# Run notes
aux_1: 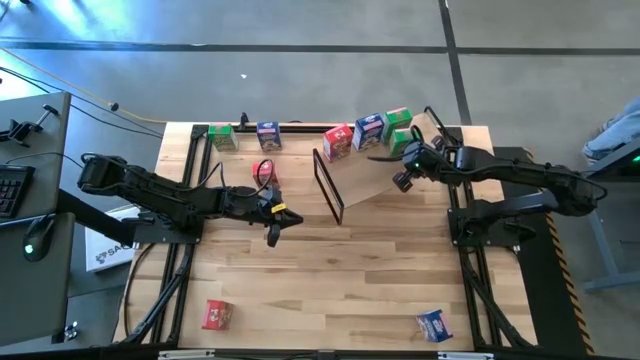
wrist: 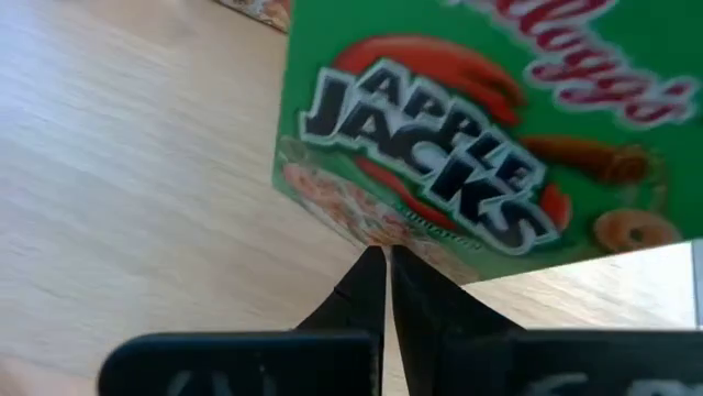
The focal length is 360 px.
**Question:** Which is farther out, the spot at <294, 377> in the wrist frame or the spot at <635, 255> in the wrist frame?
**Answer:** the spot at <635, 255> in the wrist frame

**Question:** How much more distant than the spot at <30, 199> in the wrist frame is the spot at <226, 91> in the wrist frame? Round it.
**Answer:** 0.03 metres

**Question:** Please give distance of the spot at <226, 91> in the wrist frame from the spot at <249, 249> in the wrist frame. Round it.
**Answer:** 0.06 metres

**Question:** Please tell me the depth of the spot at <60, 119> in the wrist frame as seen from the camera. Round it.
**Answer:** 0.12 metres

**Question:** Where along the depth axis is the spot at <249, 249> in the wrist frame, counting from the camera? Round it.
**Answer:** 0.13 metres

